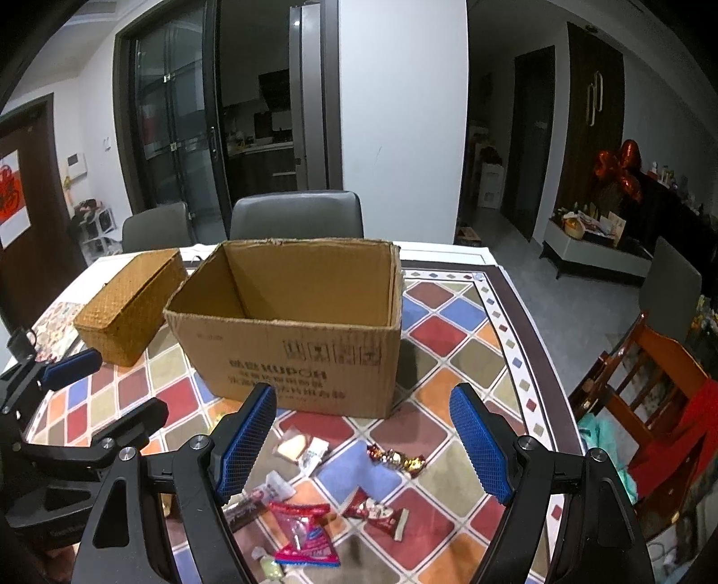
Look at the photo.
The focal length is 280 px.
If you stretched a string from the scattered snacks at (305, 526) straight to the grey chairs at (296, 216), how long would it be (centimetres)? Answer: 66.7 cm
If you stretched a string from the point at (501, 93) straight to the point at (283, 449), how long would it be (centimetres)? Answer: 392.8 cm
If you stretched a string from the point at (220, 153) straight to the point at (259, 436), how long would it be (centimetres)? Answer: 168.0 cm
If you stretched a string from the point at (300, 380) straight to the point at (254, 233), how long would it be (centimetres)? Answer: 56.7 cm
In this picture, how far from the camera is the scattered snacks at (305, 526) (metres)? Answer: 0.179 m
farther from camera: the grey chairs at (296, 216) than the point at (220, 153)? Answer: no
